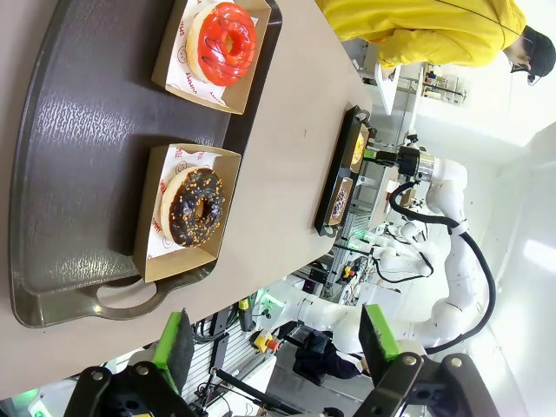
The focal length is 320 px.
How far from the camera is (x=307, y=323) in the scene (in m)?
1.060

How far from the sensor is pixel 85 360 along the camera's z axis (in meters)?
0.284

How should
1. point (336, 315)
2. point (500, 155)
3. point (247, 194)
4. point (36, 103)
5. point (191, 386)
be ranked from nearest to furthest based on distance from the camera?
point (36, 103), point (247, 194), point (191, 386), point (336, 315), point (500, 155)

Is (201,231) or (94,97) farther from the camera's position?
(201,231)

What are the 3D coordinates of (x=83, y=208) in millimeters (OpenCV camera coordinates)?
(-173, -3, 245)

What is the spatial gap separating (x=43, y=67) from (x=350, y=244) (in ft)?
8.521

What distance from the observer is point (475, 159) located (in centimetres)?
359.8

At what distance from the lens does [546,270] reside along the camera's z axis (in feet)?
7.401

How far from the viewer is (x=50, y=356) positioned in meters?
0.239

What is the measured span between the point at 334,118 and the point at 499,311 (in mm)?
3543

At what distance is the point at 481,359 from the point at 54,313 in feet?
12.885

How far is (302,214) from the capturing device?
758mm

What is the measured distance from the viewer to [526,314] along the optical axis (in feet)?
7.637

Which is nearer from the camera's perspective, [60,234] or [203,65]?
[60,234]

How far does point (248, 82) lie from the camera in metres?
0.353

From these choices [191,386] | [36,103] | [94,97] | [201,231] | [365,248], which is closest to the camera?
[36,103]

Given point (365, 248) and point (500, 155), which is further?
point (500, 155)

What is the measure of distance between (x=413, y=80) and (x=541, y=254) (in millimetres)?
2607

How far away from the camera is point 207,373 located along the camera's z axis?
0.895m

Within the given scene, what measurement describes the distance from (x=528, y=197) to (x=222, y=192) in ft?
13.556

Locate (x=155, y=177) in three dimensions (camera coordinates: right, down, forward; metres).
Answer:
(-0.116, -0.033, 0.284)

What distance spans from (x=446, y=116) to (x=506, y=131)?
88.9 centimetres

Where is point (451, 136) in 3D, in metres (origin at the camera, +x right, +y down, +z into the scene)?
(2.317, -1.009, 3.671)
